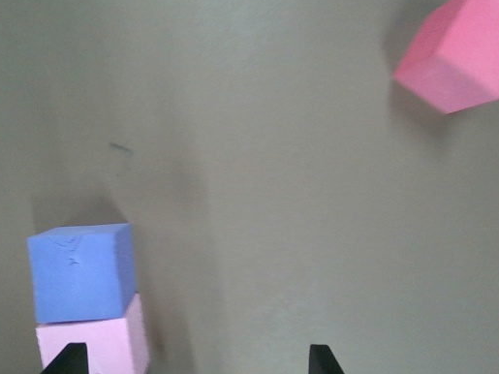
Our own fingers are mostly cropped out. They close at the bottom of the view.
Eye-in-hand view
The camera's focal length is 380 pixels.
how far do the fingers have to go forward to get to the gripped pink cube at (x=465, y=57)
0.11 metres
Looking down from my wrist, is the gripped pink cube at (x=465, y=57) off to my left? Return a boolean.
false
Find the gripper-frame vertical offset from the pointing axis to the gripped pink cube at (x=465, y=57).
0.17 metres up
